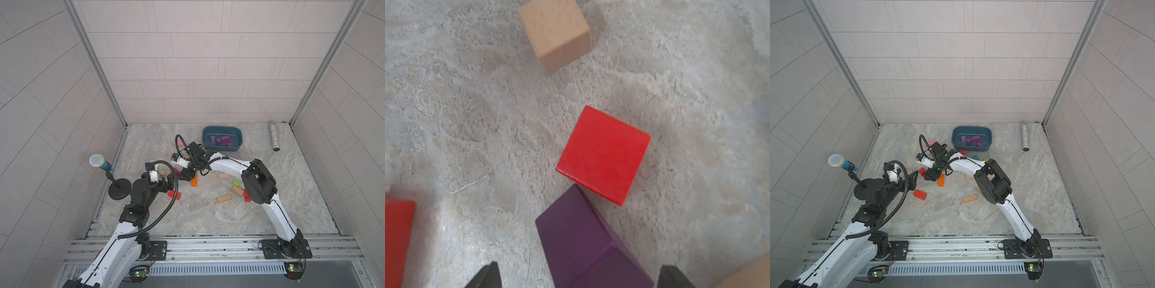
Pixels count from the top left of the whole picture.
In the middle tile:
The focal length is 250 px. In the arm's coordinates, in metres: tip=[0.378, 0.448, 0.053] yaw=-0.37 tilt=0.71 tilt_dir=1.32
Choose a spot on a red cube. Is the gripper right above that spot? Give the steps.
Red cube: at (602, 153)
Going straight down, the gripper lands at: (583, 269)
Gap right in the picture: about 0.008 m
Gap up in the picture: about 0.042 m
Picture right, in the arm's axes = (cos(yaw), sin(yaw)) = (cos(-0.37), sin(-0.37)) = (0.932, -0.362)
Picture up, in the arm's axes = (-sin(yaw), cos(yaw)) = (0.362, 0.932)
Move = gap right * picture right + gap up * picture up = 0.008 * (0.932, -0.362) + 0.042 * (0.362, 0.932) = (0.023, 0.036) m
New position = tip + move = (0.378, 0.448) + (0.023, 0.036) = (0.401, 0.484) m
Length of the move = sqrt(0.023^2 + 0.036^2) = 0.043 m
Lined up (within 0.02 m)? 0.043 >= 0.02, so no
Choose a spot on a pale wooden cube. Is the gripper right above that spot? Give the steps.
Pale wooden cube: at (556, 27)
Going straight down, the gripper lands at: (583, 269)
Gap right in the picture: about -0.014 m
Gap up in the picture: about 0.102 m
Picture right, in the arm's axes = (cos(yaw), sin(yaw)) = (cos(-0.37), sin(-0.37)) = (0.932, -0.362)
Picture up, in the arm's axes = (-sin(yaw), cos(yaw)) = (0.362, 0.932)
Move = gap right * picture right + gap up * picture up = -0.014 * (0.932, -0.362) + 0.102 * (0.362, 0.932) = (0.024, 0.100) m
New position = tip + move = (0.378, 0.448) + (0.024, 0.100) = (0.402, 0.548) m
Length of the move = sqrt(0.024^2 + 0.100^2) = 0.103 m
Lined up (within 0.02 m)? 0.103 >= 0.02, so no
